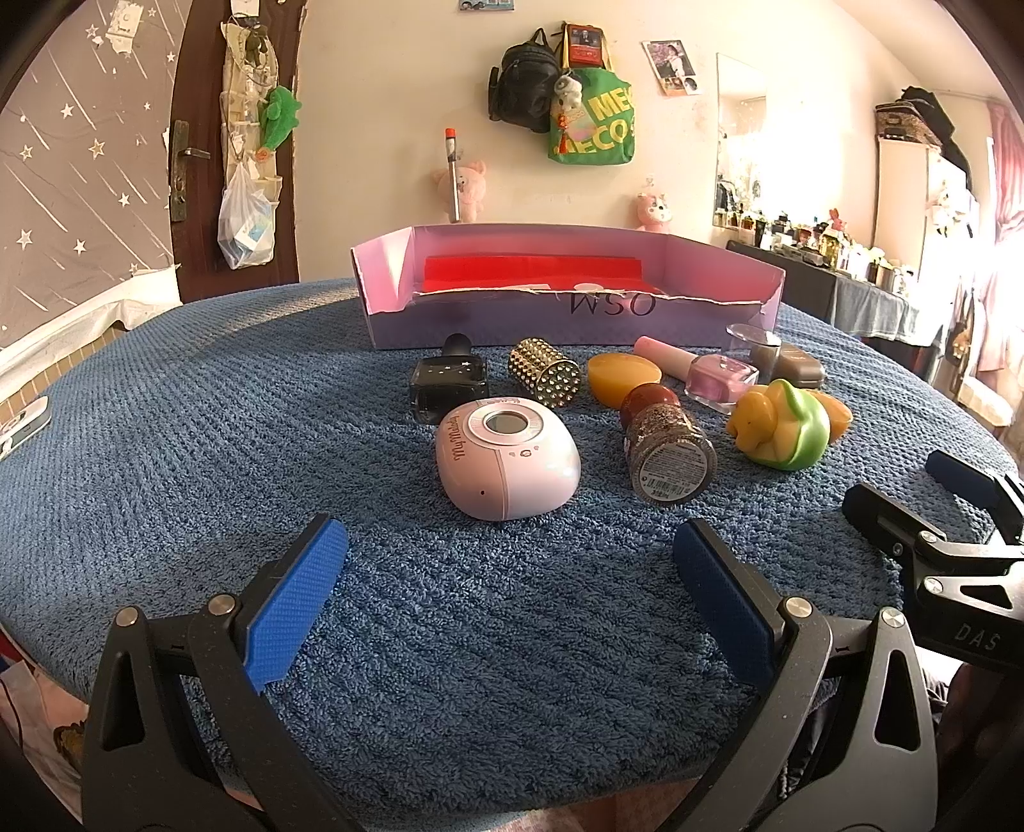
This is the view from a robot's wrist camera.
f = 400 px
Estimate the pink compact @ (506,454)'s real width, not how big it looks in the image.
44 mm
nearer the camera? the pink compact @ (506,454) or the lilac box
the pink compact
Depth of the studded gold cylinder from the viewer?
180 mm
